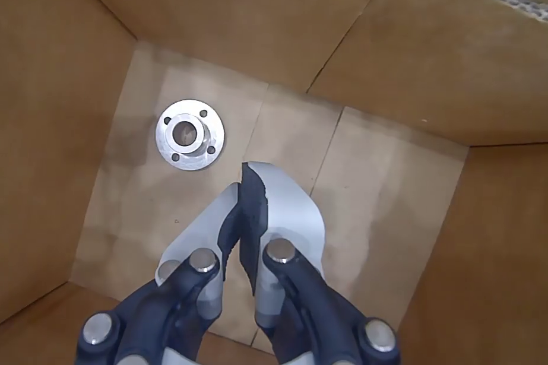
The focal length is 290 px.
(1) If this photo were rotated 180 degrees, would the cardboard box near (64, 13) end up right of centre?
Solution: yes
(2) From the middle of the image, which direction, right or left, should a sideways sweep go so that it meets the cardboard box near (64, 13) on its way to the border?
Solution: left
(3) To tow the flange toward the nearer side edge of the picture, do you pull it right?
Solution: no
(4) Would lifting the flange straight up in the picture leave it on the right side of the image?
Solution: no
